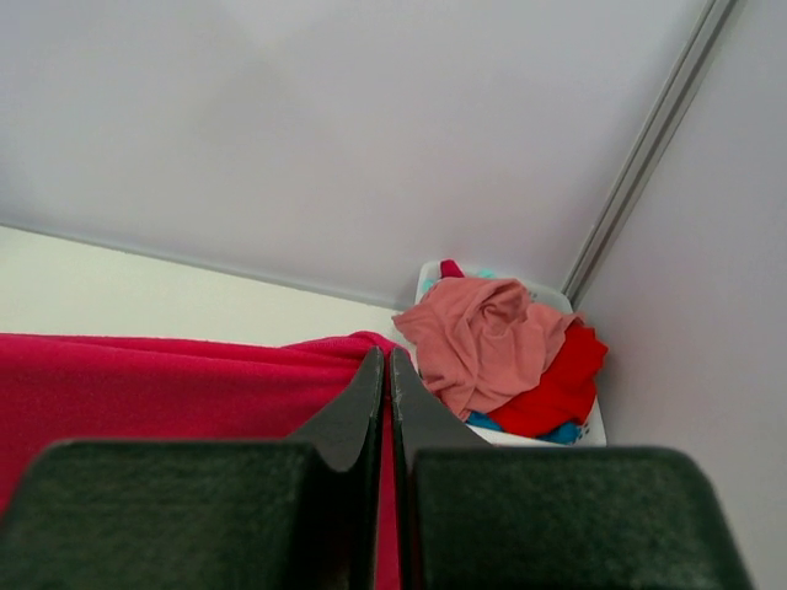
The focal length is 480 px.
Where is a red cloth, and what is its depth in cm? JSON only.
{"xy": [563, 396], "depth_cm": 63.6}
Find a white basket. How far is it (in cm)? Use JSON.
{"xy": [592, 436], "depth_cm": 62.2}
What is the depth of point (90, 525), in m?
0.030
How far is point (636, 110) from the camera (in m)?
0.662
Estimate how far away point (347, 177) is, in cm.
77.2
